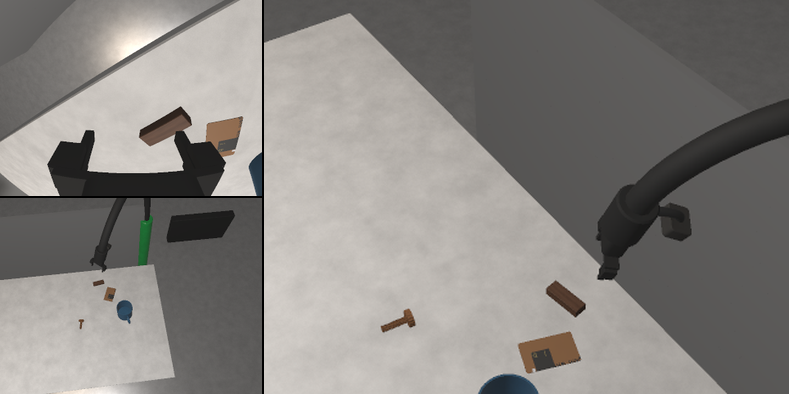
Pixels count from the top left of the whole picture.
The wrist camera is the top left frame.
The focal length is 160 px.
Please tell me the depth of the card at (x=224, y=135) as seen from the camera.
Maybe 208 mm.
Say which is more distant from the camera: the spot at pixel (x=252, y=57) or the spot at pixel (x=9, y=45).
The spot at pixel (x=9, y=45) is farther.
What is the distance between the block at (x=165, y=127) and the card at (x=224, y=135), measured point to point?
That's roughly 97 mm.
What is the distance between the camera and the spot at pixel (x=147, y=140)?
It's 211 mm away.
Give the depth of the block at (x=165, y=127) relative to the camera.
I'd estimate 193 mm.
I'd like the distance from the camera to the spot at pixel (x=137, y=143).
Approximately 241 mm.
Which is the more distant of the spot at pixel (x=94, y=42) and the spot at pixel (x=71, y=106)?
The spot at pixel (x=94, y=42), by depth.
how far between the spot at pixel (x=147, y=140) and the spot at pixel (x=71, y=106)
Somewhere around 114 mm.
